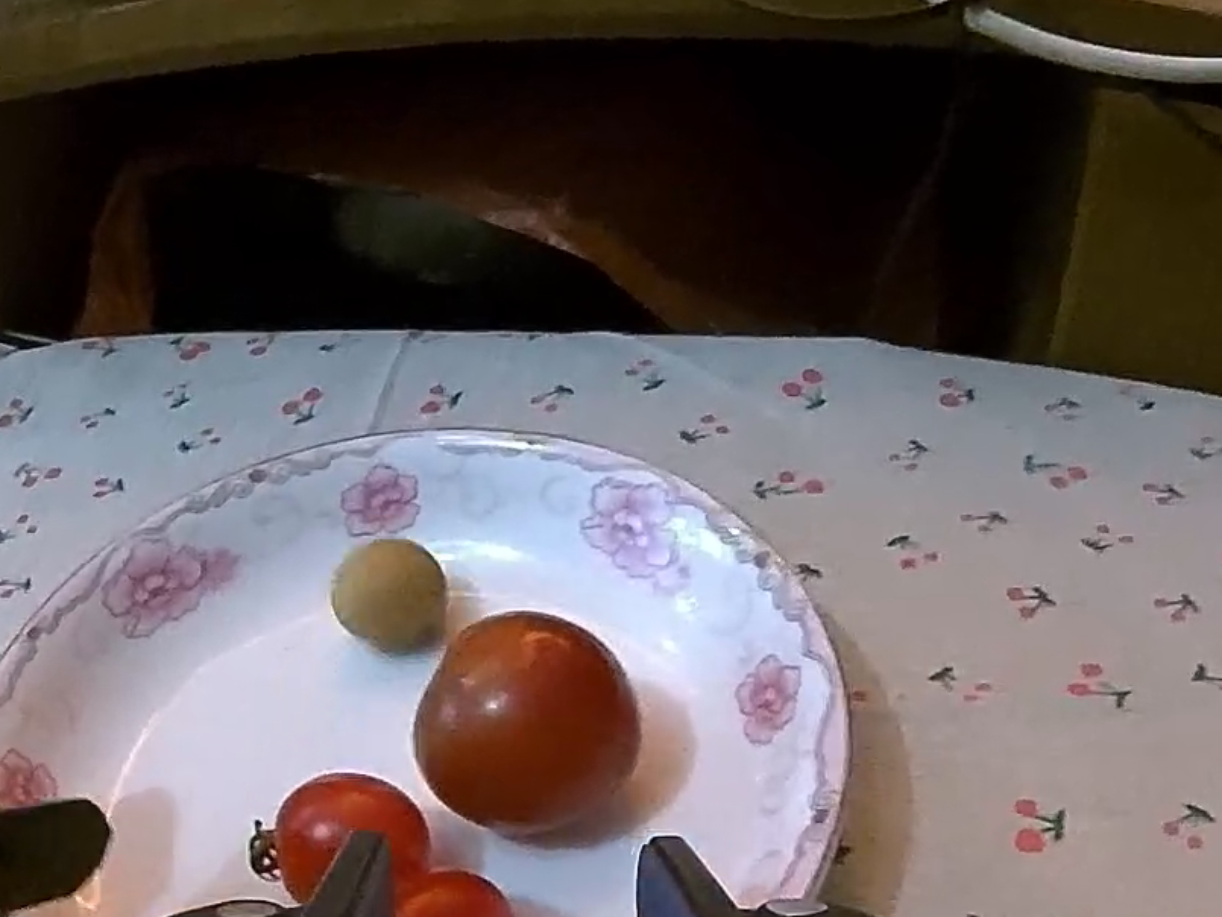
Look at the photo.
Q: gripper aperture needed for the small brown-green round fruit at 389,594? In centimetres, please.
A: 3 cm.
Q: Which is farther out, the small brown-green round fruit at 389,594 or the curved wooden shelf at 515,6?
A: The curved wooden shelf.
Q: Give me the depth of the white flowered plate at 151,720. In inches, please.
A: 10 in.
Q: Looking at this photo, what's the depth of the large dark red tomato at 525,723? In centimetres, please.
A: 20 cm.
